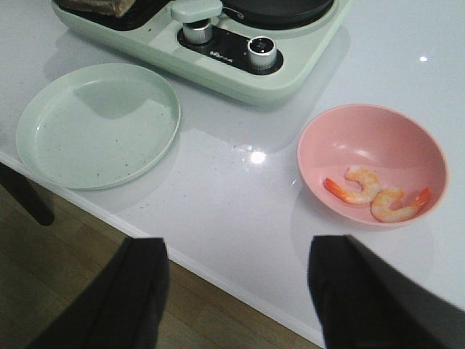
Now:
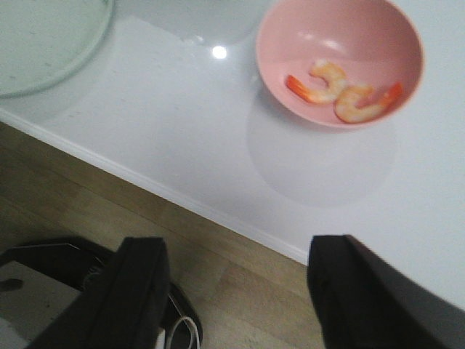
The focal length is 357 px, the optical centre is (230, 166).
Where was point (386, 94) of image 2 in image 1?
[417, 198]
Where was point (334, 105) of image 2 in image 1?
[370, 205]
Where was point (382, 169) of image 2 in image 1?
[421, 267]
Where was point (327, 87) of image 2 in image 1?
[362, 190]
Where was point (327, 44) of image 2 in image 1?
[359, 153]
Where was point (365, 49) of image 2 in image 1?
[394, 158]
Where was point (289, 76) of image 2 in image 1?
[327, 179]
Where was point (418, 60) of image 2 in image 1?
[442, 168]
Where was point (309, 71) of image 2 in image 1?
[345, 176]
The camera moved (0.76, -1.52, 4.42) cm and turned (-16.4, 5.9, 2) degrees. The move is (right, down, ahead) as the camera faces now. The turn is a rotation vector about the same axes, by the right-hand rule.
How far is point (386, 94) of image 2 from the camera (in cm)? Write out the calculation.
In image 1: (417, 198)
Lens distortion: small
With the camera's turn undone = (417, 198) rotated by (16.4, -5.9, -2) degrees = (374, 90)
Disparity in x = 374 - 386 = -12 px
Pixels from centre = 374 - 230 = 144 px
Depth = (focal length * move right - pixels from centre * move ahead) / disparity = (357 * 0.76 - 144 * 4.42) / (-12) = (271.32 - 636.48) / (-12) = -365.16 / (-12) = 30.4 cm
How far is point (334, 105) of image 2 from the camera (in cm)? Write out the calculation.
In image 1: (370, 205)
Lens distortion: small
With the camera's turn undone = (370, 205) rotated by (16.4, -5.9, -2) degrees = (330, 98)
Disparity in y = 98 - 105 = -7 px, too small to triangulate
Depth ≈ 32.4 cm
